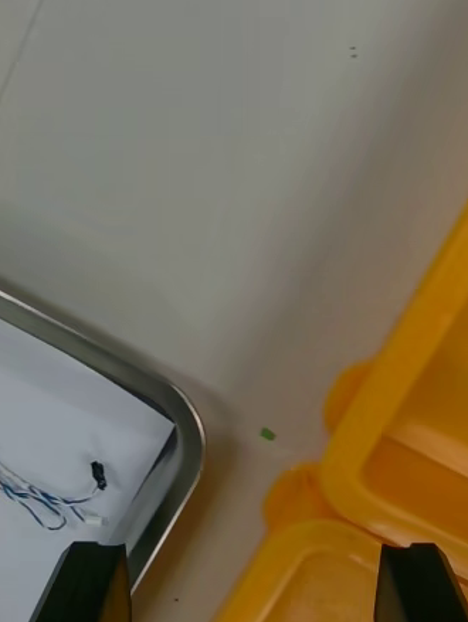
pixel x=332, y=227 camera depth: 26.8 cm.
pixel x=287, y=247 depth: 27.2 cm.
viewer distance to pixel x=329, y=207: 26.6 cm.
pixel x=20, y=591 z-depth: 31.7 cm.
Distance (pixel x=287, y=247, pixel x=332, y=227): 2.4 cm.
